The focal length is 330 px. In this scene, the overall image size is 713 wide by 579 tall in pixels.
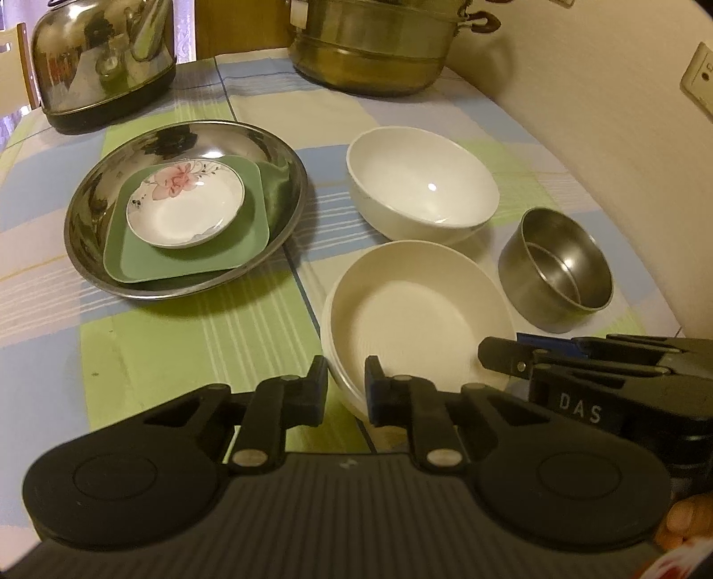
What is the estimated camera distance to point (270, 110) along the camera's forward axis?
0.372 metres

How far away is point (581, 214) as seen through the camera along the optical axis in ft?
1.195

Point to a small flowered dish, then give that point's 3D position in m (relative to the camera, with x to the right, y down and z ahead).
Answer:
(185, 205), at (-0.141, -0.066, 0.260)

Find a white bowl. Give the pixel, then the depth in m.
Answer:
[421,185], 0.280 m

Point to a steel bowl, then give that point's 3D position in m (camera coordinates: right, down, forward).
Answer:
(557, 267), at (0.219, -0.014, 0.294)

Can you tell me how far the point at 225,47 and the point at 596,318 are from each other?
697mm

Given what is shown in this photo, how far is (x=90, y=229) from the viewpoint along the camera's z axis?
212mm

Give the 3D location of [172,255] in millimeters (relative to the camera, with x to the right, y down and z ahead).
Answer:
(-137, -20, 234)

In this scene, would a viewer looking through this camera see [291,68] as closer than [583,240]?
No

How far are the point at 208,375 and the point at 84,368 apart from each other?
0.325 ft

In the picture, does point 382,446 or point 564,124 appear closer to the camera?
point 382,446

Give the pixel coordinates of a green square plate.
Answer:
(152, 263)

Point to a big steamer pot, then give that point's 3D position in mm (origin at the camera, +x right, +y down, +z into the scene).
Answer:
[379,45], at (41, -302, 344)

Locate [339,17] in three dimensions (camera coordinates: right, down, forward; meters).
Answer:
(-0.010, -0.331, 0.319)

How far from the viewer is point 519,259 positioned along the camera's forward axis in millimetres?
243

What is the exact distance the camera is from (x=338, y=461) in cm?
5.9

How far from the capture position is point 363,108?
15.88 inches

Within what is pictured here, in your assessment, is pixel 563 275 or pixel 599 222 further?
pixel 599 222

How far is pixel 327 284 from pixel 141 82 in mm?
371

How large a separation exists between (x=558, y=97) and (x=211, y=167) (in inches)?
20.70

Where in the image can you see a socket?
(700,80)

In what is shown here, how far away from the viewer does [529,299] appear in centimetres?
24.1

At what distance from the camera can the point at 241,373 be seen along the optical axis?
200 millimetres
